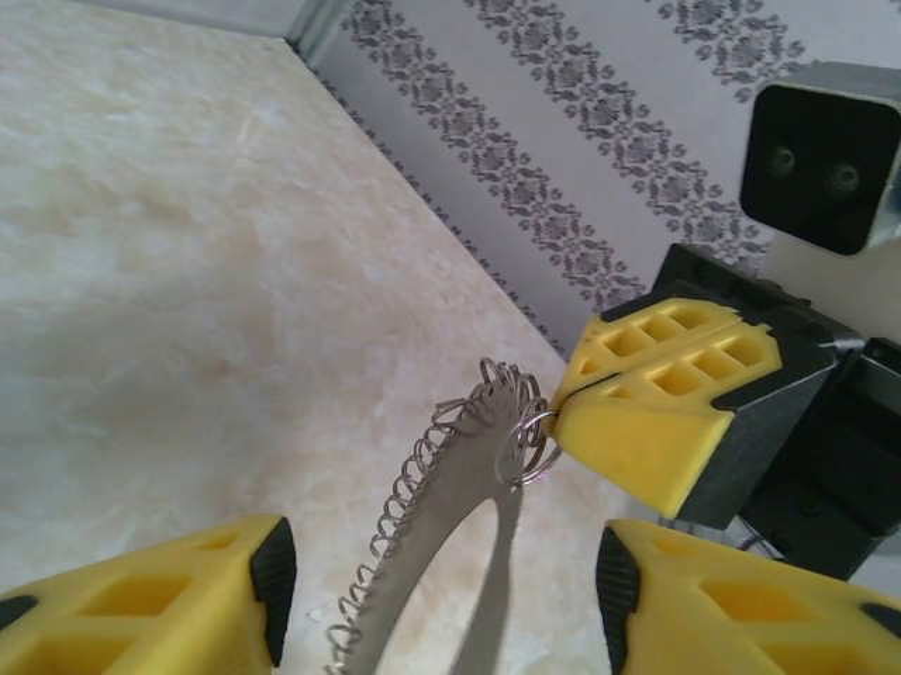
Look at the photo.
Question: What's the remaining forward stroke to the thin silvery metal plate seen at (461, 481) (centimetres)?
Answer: 5.1cm or so.

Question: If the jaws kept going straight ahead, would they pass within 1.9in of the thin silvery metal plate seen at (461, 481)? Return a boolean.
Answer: true

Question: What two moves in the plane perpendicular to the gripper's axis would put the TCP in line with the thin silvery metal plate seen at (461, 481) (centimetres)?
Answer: Move the gripper 0.4cm to the right and 3.0cm down.

